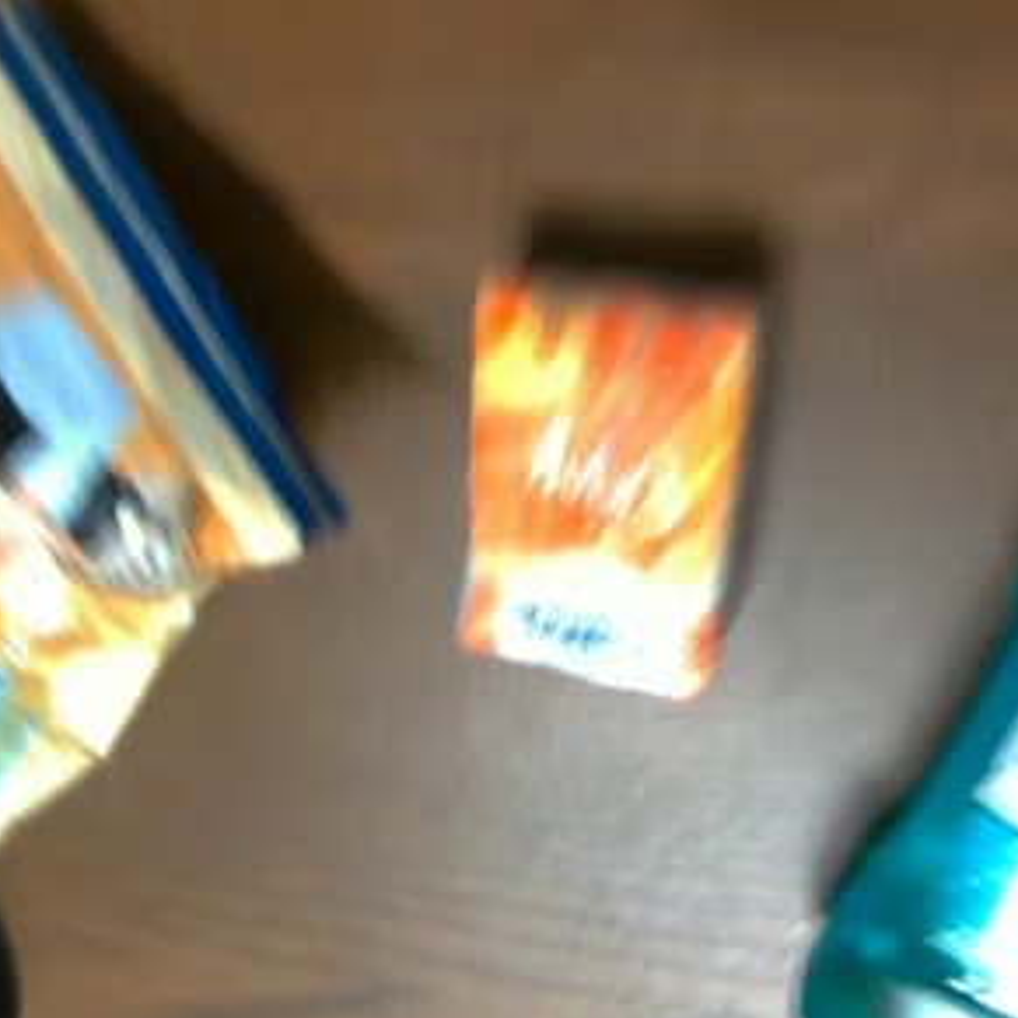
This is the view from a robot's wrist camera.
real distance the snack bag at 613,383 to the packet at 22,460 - 4.4 inches
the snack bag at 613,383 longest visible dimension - 2.9 inches
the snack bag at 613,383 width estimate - 2.0 inches
